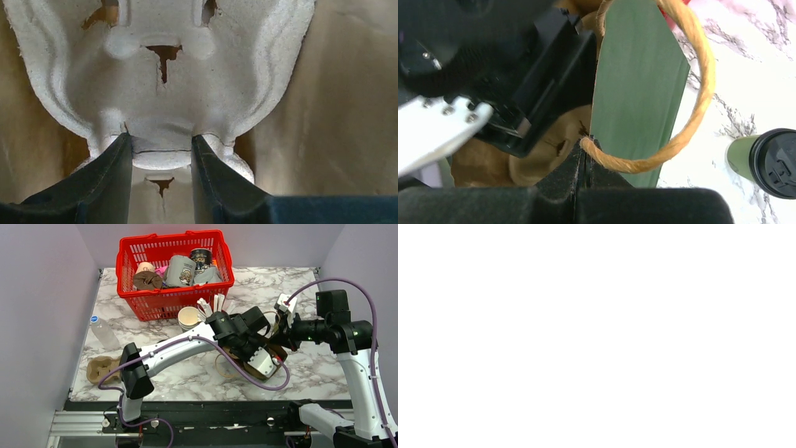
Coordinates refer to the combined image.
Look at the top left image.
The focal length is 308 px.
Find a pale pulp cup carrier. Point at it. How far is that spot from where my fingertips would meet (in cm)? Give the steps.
Where the fingertips would meet: at (162, 140), depth: about 14.9 cm
Pale pulp cup carrier: at (158, 27), depth: about 14.7 cm
Forward = object depth - fingertip depth = 14.7 - 14.9 = -0.2 cm
Right of the fingertips: about -0.2 cm
Down from the fingertips: about -5.4 cm
Straight-line distance = sqrt(forward^2 + right^2 + down^2) = sqrt((-0.2)^2 + (-0.2)^2 + (-5.4)^2) = 5.4 cm
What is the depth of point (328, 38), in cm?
10.7
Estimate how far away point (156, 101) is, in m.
0.144
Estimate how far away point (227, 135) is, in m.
0.144
